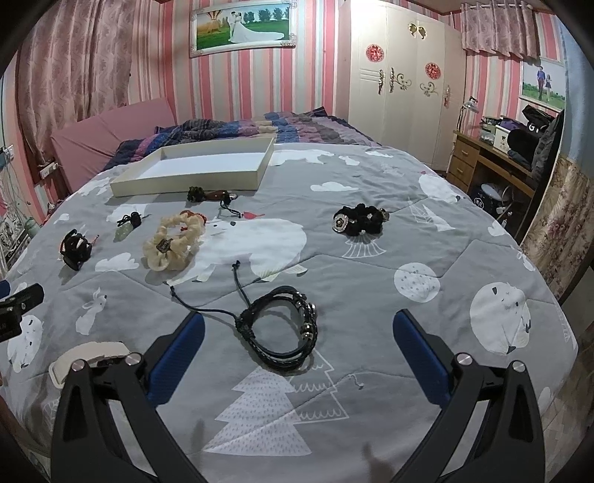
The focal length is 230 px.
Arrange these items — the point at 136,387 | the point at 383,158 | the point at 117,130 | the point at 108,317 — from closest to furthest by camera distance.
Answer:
the point at 136,387 < the point at 108,317 < the point at 383,158 < the point at 117,130

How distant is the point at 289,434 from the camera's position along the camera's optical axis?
0.109 m

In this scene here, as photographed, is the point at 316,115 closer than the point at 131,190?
No

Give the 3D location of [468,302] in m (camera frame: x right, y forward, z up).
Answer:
(0.184, 0.189, -0.062)

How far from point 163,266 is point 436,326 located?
0.276 metres

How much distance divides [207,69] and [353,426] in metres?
3.310

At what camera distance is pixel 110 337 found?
148mm

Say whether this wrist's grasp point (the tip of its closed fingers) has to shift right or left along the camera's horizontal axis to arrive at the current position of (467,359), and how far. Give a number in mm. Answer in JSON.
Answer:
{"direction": "right", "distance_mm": 61}

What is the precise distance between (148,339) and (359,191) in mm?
356

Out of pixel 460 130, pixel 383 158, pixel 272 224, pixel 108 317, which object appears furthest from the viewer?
pixel 460 130

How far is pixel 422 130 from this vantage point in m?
2.254

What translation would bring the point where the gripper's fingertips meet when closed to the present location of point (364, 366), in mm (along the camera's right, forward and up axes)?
(49, 18, -55)

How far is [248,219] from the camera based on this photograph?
0.987ft

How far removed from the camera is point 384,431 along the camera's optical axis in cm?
10.7

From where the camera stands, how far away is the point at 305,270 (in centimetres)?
23.0

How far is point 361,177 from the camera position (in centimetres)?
42.2

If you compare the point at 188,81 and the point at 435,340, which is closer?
the point at 435,340

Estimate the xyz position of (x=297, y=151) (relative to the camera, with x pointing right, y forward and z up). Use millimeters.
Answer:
(1, 540, 233)

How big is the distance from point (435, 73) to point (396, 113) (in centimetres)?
82.0

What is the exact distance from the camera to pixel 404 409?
11.7 cm

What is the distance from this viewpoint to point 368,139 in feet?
5.216

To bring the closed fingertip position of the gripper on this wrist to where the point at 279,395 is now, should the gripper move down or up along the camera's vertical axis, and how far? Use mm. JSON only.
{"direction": "down", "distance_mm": 66}

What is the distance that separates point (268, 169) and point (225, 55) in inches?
112.42

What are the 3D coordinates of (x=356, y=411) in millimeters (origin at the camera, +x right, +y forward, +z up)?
(40, 121, -113)

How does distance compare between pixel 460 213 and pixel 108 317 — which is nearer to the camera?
pixel 108 317

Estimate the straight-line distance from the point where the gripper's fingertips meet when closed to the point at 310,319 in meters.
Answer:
0.045

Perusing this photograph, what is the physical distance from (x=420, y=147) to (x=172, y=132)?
9.116 ft
